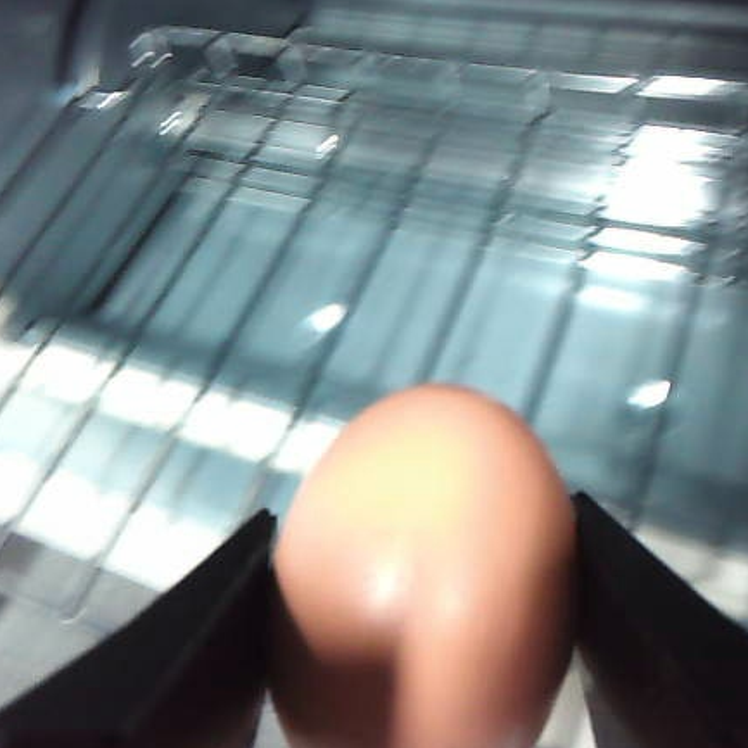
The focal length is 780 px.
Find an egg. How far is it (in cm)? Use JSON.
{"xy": [422, 627], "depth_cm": 8.9}
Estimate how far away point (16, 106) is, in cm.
23.2
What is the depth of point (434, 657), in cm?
8.8
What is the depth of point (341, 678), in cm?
9.0
